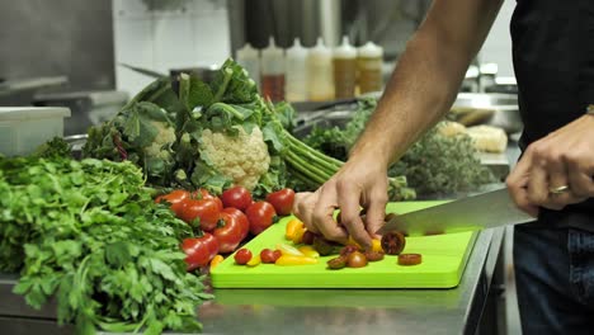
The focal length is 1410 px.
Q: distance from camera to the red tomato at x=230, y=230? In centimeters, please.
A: 226.3 centimeters
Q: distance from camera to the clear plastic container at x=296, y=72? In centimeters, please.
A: 440.3 centimeters
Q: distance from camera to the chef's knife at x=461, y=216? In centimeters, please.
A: 209.2 centimeters
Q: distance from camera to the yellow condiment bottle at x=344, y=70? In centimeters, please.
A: 447.2 centimeters
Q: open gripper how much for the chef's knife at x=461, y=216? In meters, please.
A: 0.045 meters
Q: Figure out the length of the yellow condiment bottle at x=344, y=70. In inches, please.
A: 7.6 inches
